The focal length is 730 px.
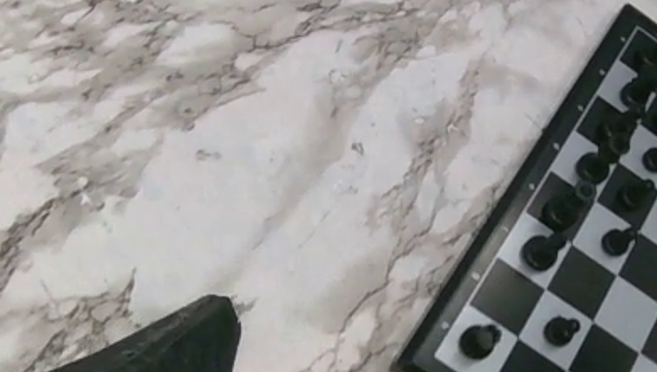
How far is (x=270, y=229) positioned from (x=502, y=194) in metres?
0.132

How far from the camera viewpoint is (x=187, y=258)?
38.5 cm

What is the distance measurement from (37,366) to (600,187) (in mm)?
300

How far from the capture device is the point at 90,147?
40.2 centimetres

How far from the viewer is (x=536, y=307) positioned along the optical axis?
1.228 ft

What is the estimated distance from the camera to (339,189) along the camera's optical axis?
0.406 metres

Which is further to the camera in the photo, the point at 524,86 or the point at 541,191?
the point at 524,86

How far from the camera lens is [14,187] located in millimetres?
392

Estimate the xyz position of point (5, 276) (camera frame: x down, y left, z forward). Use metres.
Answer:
(0.043, 0.146, 0.376)

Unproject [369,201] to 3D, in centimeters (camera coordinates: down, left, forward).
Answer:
(0.8, -2.4, 40.5)

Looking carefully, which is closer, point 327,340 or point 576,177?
point 327,340

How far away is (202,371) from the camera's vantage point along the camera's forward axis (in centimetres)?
13.6

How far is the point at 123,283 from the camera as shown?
0.379 m

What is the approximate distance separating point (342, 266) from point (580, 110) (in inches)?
6.68

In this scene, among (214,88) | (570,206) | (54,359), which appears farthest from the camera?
(214,88)

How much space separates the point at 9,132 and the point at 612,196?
319mm

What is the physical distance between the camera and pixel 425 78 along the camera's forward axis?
1.432 feet

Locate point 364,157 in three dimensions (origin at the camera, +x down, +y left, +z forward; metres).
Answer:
(-0.016, -0.022, 0.415)

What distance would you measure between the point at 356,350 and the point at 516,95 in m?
0.184

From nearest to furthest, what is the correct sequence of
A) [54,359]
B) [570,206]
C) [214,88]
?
[54,359], [570,206], [214,88]

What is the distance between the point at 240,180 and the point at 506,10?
0.201 metres

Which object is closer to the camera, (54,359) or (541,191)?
(54,359)

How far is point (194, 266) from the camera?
0.384m
